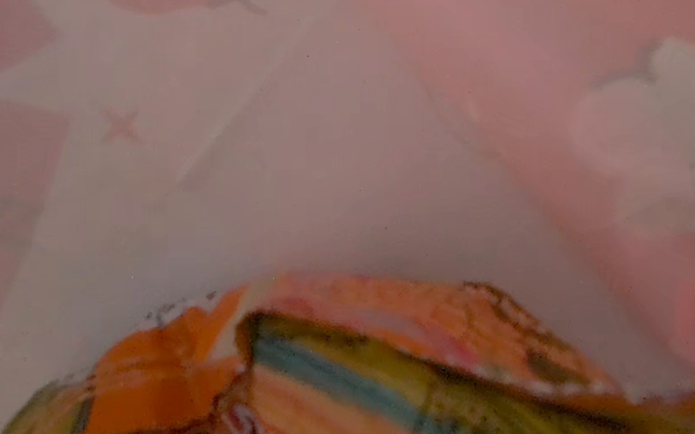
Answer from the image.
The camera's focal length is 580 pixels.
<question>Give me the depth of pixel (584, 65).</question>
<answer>It's about 104 mm away.</answer>
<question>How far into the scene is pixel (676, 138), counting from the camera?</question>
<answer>Maybe 101 mm.</answer>
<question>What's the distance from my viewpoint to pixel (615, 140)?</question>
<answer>104 mm, roughly.</answer>
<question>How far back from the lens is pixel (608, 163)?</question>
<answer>Looks like 105 mm.</answer>
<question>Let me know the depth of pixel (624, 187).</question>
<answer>About 105 mm.</answer>
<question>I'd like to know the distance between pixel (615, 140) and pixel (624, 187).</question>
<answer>8 mm</answer>
